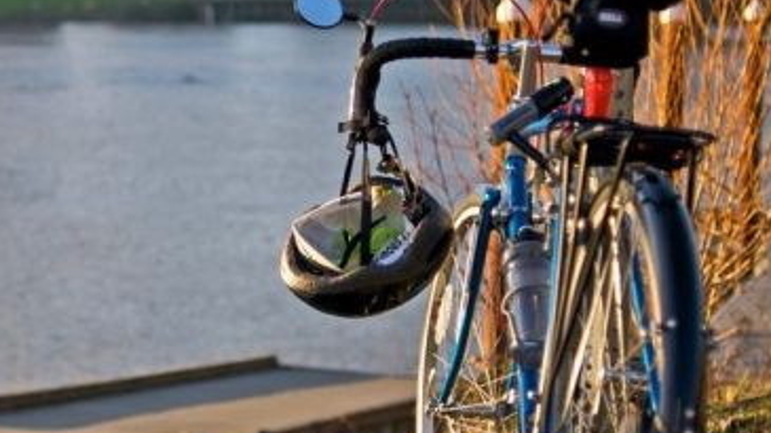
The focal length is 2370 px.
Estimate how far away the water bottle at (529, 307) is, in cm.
356.8
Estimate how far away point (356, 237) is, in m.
4.047
